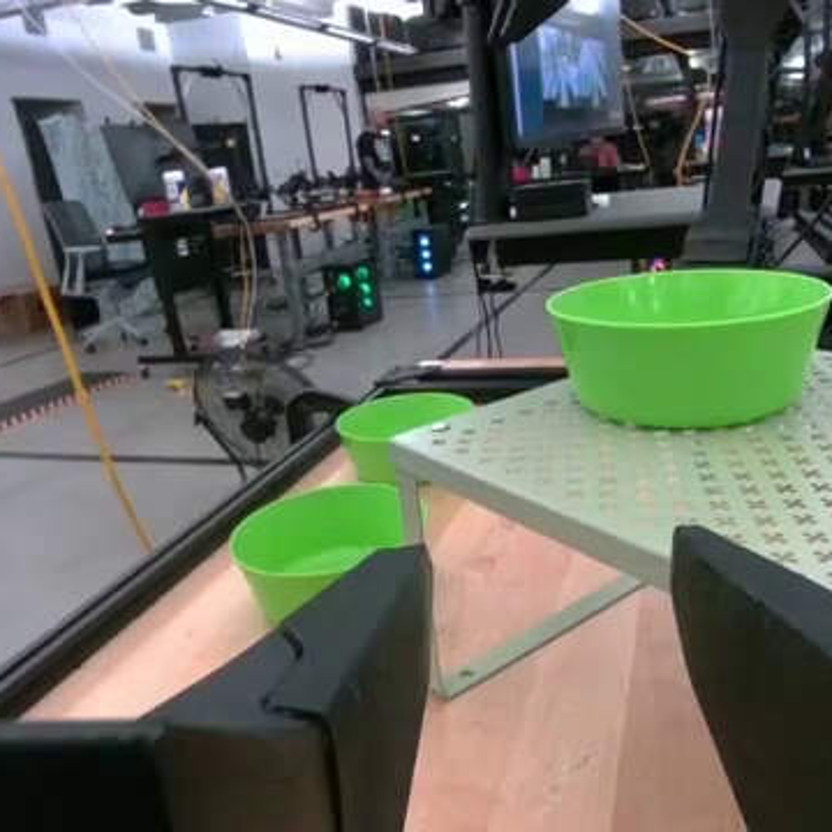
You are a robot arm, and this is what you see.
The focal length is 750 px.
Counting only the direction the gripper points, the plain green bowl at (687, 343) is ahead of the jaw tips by 0.176 m.
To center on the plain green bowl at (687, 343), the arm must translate right.
